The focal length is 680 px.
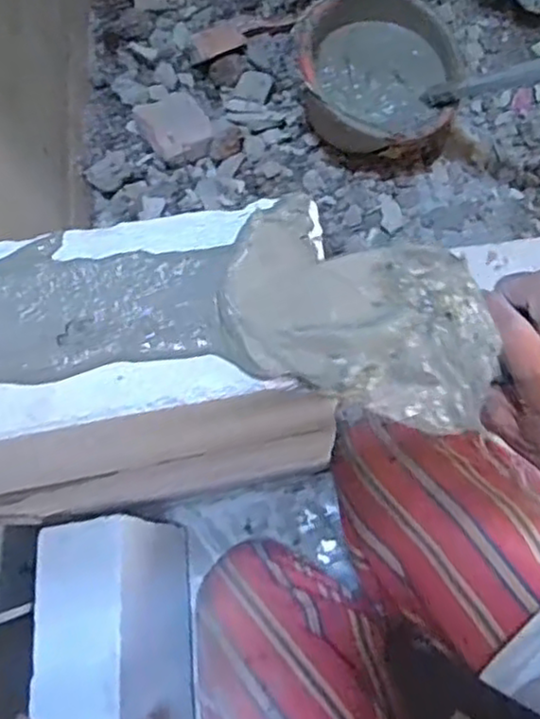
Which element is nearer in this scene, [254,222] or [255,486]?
[254,222]

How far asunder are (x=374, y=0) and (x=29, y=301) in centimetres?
85.2

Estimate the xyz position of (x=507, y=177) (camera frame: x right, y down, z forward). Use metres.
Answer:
(0.380, -0.291, 1.023)

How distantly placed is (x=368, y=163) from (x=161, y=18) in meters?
0.49

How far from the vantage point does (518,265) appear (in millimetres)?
776

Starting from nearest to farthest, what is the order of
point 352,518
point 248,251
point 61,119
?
point 248,251 < point 352,518 < point 61,119

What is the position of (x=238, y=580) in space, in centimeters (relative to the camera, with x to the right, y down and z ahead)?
(-2.7, 20.5, 72.2)

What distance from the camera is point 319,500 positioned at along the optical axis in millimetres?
855

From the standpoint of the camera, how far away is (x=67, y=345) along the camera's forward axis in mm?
255

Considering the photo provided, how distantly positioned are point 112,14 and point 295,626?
104.3 cm

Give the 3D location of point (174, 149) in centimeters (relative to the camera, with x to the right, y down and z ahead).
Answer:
(-14.7, -32.6, 101.2)

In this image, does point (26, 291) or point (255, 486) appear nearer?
point (26, 291)

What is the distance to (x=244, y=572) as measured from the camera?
0.73 m

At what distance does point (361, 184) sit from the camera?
1.01 m

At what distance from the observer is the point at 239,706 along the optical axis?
2.176ft

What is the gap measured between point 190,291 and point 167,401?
40 mm

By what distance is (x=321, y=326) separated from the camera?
258 mm

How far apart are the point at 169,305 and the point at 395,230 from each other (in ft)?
2.60

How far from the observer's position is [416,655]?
0.60 meters

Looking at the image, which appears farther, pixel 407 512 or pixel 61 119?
pixel 61 119

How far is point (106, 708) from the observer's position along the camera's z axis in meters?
0.62

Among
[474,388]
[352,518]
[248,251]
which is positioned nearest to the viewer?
[248,251]

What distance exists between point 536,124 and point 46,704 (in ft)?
3.29
